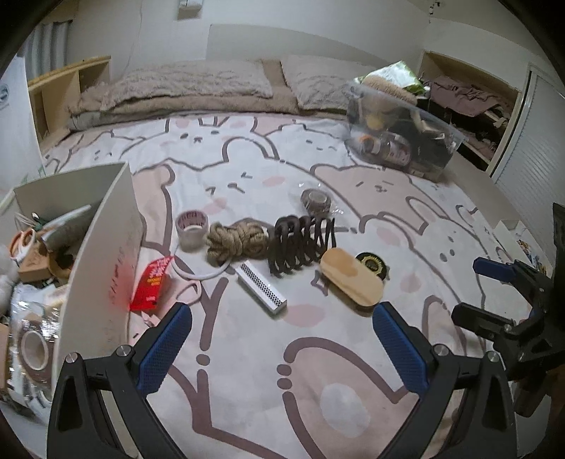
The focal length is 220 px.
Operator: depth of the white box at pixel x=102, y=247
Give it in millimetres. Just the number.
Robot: 143
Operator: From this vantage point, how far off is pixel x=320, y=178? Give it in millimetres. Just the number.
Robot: 430
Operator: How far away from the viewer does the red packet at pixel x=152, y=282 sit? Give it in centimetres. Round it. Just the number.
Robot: 20
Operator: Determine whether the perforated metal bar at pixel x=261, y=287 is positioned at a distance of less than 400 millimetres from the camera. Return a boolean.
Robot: True
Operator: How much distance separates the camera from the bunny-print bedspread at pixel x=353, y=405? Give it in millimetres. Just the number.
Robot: 159
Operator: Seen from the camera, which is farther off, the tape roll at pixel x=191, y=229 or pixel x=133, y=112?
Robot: pixel x=133, y=112
